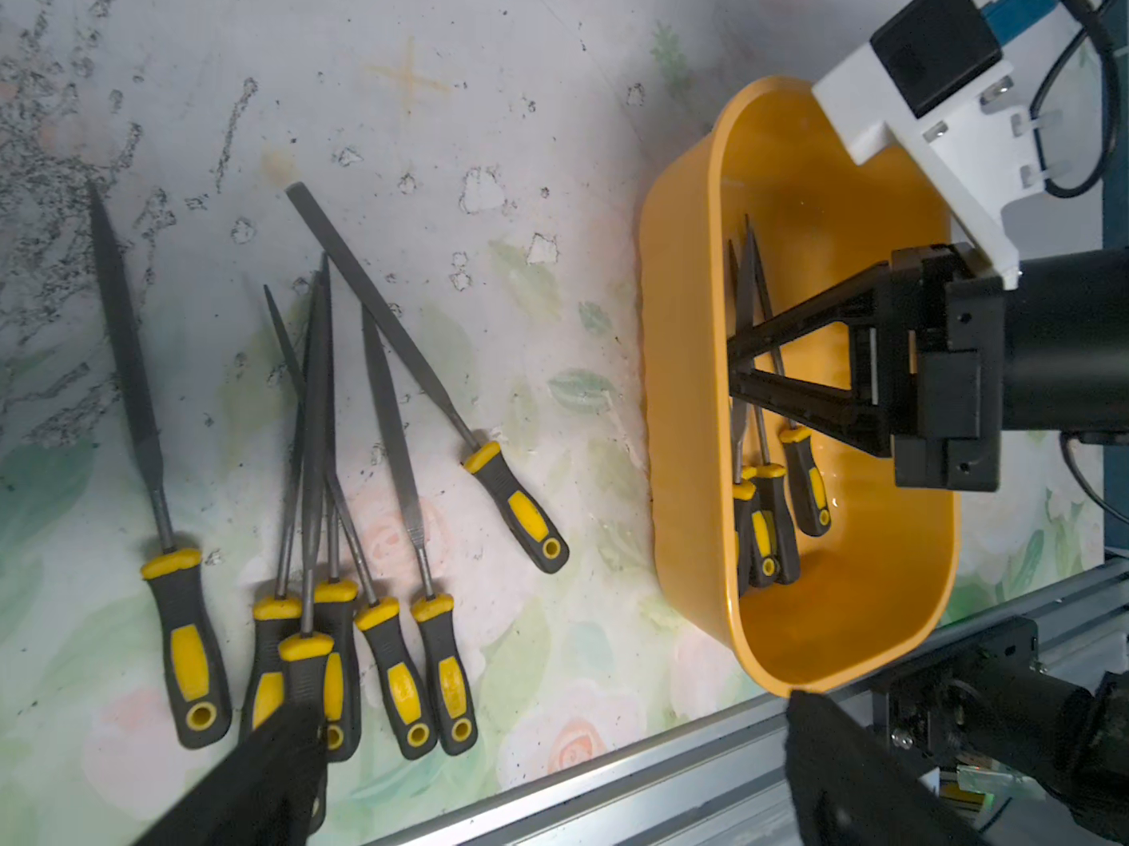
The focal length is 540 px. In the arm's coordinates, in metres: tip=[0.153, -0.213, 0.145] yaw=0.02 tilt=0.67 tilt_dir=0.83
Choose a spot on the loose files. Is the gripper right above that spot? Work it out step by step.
Loose files: at (334, 550)
Spot straight below the gripper: (392, 524)
Error right in the picture ≈ -0.022 m
Error up in the picture ≈ -0.007 m
Picture right, in the arm's axes = (cos(yaw), sin(yaw)) = (cos(0.02), sin(0.02)) = (1.000, 0.020)
Picture up, in the arm's axes = (-sin(yaw), cos(yaw)) = (-0.020, 1.000)
Move = error right * picture right + error up * picture up = -0.022 * (1.000, 0.020) + (-0.007) * (-0.020, 1.000) = (-0.022, -0.007) m
New position = tip + move = (0.153, -0.213) + (-0.022, -0.007) = (0.131, -0.220) m
Distance to move = sqrt((-0.022)^2 + (-0.007)^2) = 0.023 m
Lined up (within 0.02 m)? 0.023 >= 0.02, so no
